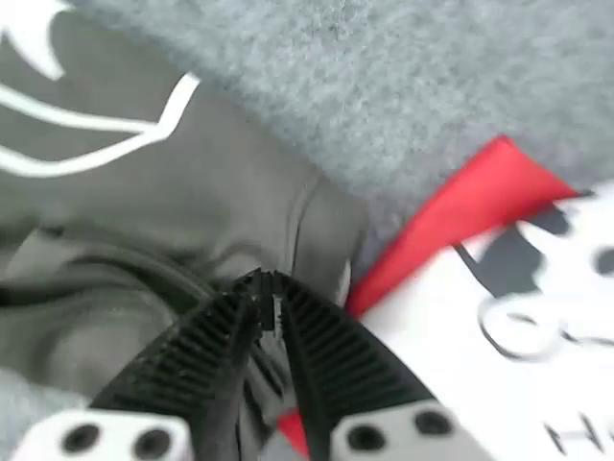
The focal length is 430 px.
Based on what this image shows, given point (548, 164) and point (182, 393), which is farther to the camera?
point (548, 164)

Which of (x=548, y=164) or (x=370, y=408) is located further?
(x=548, y=164)

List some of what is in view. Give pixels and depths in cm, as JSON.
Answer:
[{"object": "red shirt", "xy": [460, 216], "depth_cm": 15.0}]

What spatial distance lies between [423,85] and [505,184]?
43mm

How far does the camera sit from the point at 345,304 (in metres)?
0.169

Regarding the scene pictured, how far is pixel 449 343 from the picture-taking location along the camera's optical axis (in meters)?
0.151

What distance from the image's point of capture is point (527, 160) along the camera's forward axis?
14.2 centimetres

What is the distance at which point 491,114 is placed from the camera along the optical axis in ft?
0.491

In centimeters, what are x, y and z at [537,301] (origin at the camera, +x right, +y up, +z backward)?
(7.7, -2.5, -14.3)

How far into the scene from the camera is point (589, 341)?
145 millimetres

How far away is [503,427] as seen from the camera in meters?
0.155

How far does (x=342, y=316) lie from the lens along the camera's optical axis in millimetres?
111

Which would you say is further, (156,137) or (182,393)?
(156,137)

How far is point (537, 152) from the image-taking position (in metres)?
0.156

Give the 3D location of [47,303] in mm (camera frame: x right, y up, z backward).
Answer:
(-95, -29, -164)

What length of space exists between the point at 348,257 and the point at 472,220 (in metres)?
0.045

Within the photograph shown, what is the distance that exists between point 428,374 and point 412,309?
0.022m

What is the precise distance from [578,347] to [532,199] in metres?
0.052
